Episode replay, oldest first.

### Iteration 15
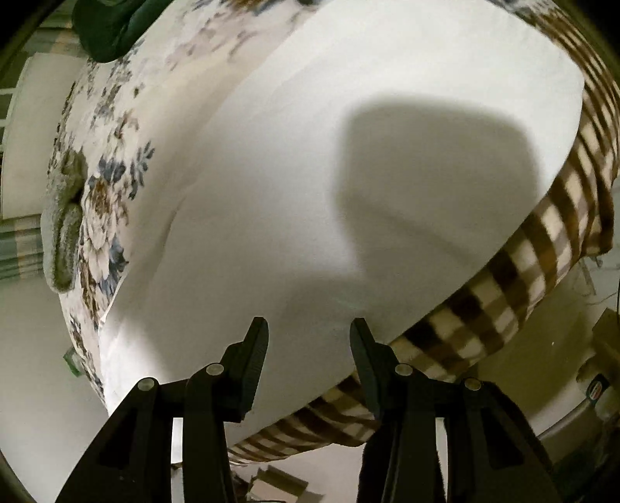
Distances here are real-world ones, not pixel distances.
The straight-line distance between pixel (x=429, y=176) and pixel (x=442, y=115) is 4 centimeters.
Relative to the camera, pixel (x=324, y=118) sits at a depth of 13 centimeters.

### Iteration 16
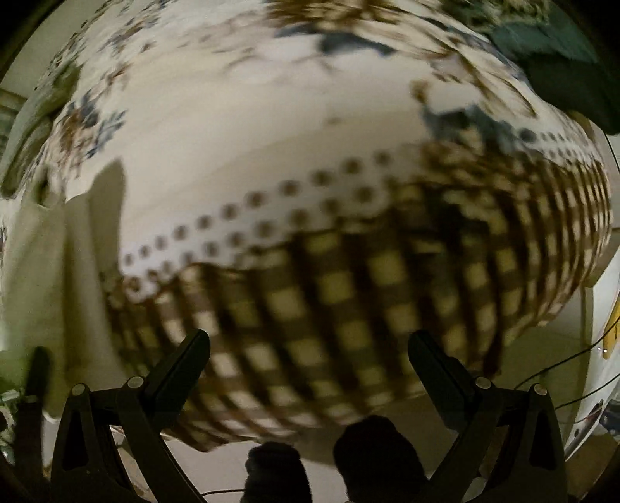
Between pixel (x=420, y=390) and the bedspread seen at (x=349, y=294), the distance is 10 centimeters.

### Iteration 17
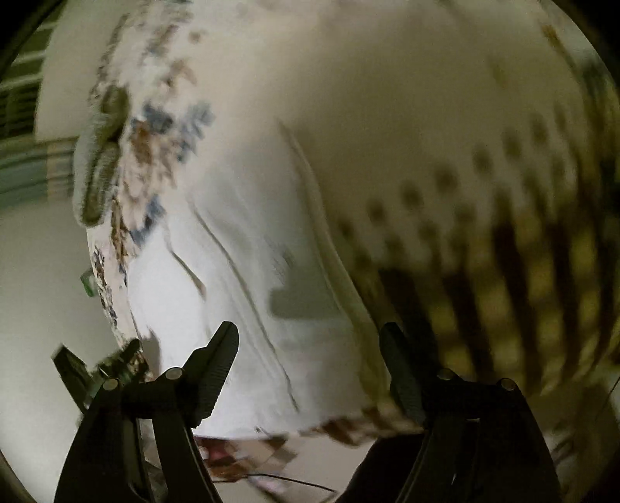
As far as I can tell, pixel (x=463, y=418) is 4 centimeters from the camera.
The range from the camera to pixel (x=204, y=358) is 8 centimeters.
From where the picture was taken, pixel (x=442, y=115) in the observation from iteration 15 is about 10 centimeters away.
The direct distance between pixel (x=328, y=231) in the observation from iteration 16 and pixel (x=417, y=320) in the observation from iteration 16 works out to 8 centimeters.
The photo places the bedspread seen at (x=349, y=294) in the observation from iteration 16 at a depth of 14 centimeters.
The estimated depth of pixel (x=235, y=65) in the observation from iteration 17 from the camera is 15 centimeters.
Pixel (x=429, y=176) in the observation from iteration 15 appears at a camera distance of 10 centimeters.
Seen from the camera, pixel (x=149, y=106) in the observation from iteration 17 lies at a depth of 24 centimeters.
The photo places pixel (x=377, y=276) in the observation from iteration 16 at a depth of 14 centimeters.
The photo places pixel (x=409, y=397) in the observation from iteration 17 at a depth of 7 centimeters.
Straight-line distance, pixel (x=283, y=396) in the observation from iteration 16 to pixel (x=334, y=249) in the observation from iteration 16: 11 centimeters.
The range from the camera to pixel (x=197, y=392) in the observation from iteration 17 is 6 centimeters.
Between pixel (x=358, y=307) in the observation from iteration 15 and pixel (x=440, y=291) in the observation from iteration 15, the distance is 5 centimeters.
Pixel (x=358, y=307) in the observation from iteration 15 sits 13 centimeters from the camera.
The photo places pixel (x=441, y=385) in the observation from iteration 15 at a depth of 7 centimeters.
